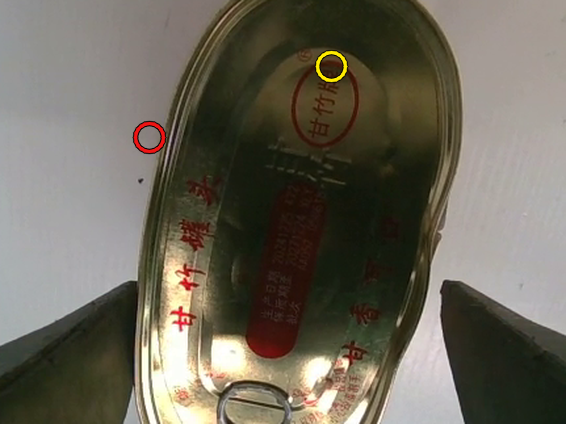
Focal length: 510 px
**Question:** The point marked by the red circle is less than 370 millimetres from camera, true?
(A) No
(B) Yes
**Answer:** (B) Yes

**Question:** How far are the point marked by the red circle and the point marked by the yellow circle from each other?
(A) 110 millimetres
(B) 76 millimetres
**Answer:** (A) 110 millimetres

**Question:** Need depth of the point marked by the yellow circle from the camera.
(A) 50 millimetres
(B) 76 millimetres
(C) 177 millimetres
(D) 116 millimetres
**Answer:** (D) 116 millimetres

